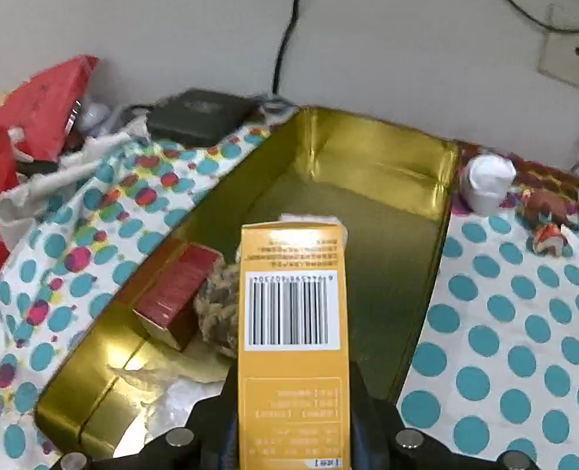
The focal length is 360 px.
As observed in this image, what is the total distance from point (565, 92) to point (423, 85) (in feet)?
0.576

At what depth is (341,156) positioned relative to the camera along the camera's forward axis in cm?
34.7

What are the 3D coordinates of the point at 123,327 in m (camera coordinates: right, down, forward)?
(-0.098, 0.052, 0.189)

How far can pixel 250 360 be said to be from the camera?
0.089 metres

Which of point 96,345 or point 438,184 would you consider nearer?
point 96,345

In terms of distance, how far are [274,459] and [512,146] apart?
44.0 centimetres

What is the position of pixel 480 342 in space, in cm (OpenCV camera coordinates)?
(12.9, 6.9, 20.7)

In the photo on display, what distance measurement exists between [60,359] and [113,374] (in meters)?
0.058

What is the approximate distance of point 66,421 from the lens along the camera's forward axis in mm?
150

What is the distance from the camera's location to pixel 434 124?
15.51 inches

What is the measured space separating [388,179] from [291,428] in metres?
0.279

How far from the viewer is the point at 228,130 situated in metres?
0.386

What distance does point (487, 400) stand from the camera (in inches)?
6.99

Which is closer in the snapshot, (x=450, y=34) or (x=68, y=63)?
(x=450, y=34)

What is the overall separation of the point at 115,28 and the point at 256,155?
0.353 meters

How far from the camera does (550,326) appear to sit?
0.209 meters

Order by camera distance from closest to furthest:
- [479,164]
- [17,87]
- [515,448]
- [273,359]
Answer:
1. [273,359]
2. [515,448]
3. [479,164]
4. [17,87]

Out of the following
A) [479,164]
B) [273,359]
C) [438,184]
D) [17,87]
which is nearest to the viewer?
[273,359]

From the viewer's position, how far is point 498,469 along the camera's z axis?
0.057 m

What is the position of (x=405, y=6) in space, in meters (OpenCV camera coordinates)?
(0.120, -0.247, 0.309)

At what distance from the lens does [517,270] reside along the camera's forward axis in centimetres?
24.8

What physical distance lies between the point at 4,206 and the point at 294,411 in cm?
37.0
